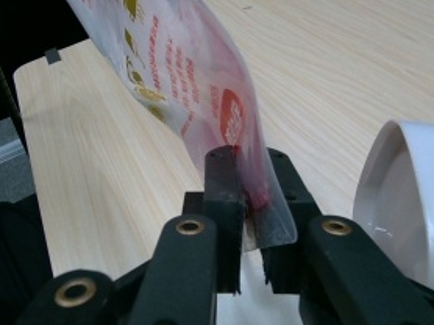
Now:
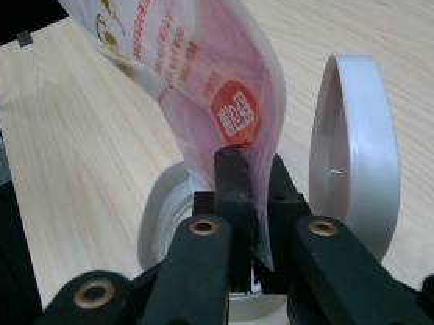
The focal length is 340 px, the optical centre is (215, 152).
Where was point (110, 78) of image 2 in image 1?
[136, 100]
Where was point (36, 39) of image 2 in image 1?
[64, 57]
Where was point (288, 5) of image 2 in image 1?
[313, 35]
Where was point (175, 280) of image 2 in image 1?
on the gripper
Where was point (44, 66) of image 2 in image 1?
[71, 84]
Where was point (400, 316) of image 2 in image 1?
on the gripper
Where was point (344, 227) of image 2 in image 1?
on the gripper
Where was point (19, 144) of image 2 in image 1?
[45, 162]
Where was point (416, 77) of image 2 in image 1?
out of view
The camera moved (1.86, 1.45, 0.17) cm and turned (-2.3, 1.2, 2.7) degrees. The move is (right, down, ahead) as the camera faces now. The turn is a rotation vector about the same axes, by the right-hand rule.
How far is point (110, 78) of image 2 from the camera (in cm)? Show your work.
Same point in image 1: (136, 100)
Lens distortion: small
Corrected for the turn = (136, 100) rotated by (2.3, -1.2, -2.7) degrees = (125, 90)
Disparity in x = 125 - 110 = 15 px
Pixels from centre = 125 - 215 = -90 px
Depth = (focal length · move right - pixels from centre · move ahead) / disparity = (340 · 1.86 - (-90) · 0.17) / 15 = (632.4 - (-15.3)) / 15 = 647.7 / 15 = 43.2 cm
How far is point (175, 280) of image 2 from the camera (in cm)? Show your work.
Same point in image 1: it moves with the camera, so can't triangulate
Depth by eye ≈ 5.7 cm
